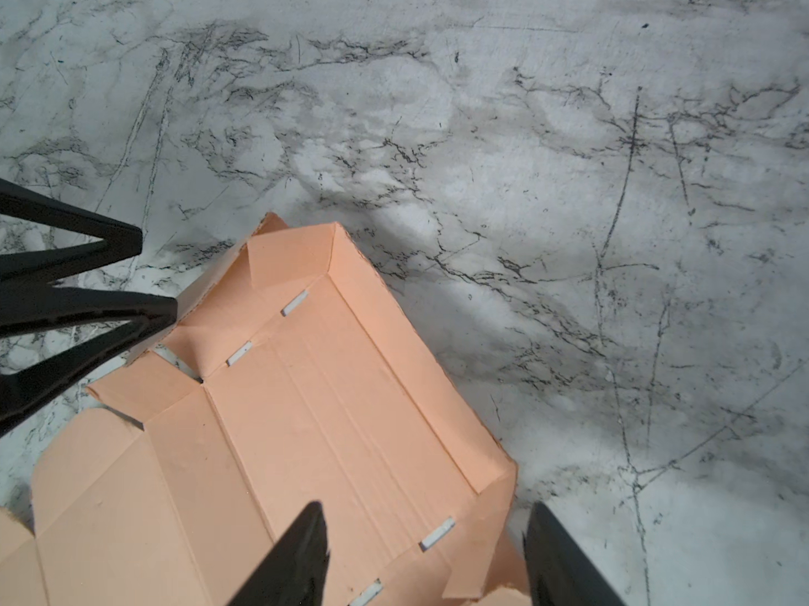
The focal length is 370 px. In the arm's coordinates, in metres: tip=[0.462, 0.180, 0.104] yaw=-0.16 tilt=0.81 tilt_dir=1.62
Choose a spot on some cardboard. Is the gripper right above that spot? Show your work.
Cardboard: at (323, 408)
Going straight down, the gripper lands at: (472, 492)
Error right in the image ≈ -0.082 m
Error up in the image ≈ 0.038 m
Image right, in the arm's axes = (cos(yaw), sin(yaw)) = (cos(-0.16), sin(-0.16)) = (0.987, -0.159)
Image up, in the arm's axes = (-sin(yaw), cos(yaw)) = (0.159, 0.987)
Move = error right × image right + error up × image up = -0.082 × (0.987, -0.159) + 0.038 × (0.159, 0.987) = (-0.075, 0.051) m
Goal = tip + move = (0.462, 0.180) + (-0.075, 0.051) = (0.387, 0.231) m
Distance to move = √((-0.075)² + 0.051²) = 0.091 m
Lined up (within 0.02 m)? 0.091 ≥ 0.02, so no
